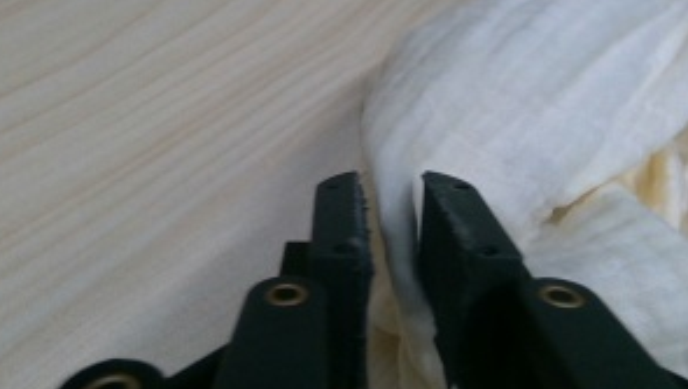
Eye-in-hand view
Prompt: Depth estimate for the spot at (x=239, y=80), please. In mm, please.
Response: 184 mm

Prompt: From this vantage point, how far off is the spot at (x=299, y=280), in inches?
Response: 3.0 in

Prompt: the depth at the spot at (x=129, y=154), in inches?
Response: 6.5 in

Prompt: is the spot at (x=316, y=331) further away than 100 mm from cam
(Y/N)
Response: N

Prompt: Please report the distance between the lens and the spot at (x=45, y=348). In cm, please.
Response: 13.3 cm

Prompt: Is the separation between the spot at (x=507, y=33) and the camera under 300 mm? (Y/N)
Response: Y

